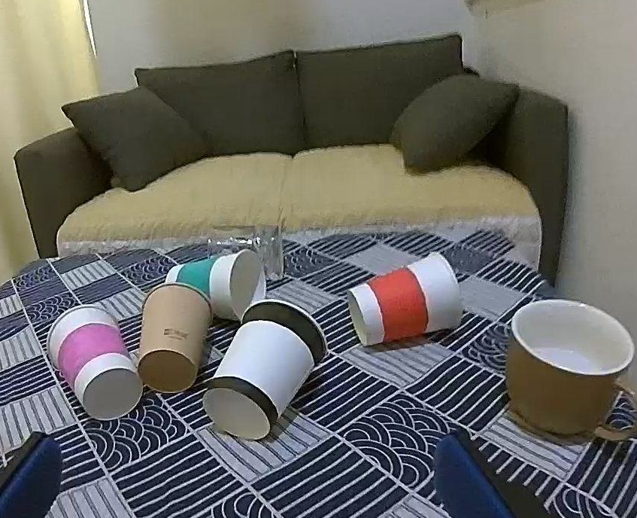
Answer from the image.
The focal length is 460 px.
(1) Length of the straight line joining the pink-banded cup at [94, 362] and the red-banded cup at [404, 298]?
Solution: Approximately 26.6 cm.
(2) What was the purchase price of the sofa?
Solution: Cannot be determined from the photo.
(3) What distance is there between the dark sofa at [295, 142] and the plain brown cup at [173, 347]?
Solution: They're about 117.4 cm apart.
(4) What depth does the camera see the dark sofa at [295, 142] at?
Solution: 144.3 cm, roughly.
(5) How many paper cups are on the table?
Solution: There are five paper cups on the table.
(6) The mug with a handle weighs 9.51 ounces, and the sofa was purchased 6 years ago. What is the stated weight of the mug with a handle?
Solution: The stated weight of the mug is 9.51 ounces.
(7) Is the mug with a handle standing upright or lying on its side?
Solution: The mug is standing upright.
